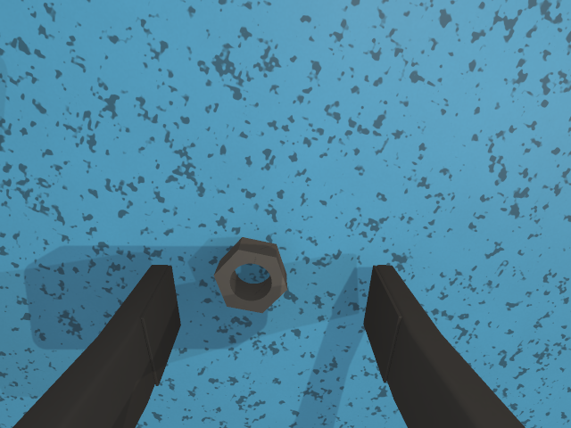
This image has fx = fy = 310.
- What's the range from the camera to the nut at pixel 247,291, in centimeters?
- 10.0 cm
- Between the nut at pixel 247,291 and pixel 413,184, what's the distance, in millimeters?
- 61 mm
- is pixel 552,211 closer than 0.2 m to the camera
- Yes
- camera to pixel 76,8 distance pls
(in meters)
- 0.080 m
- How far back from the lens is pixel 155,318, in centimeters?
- 7.9 cm
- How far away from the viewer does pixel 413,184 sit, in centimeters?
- 9.5 cm
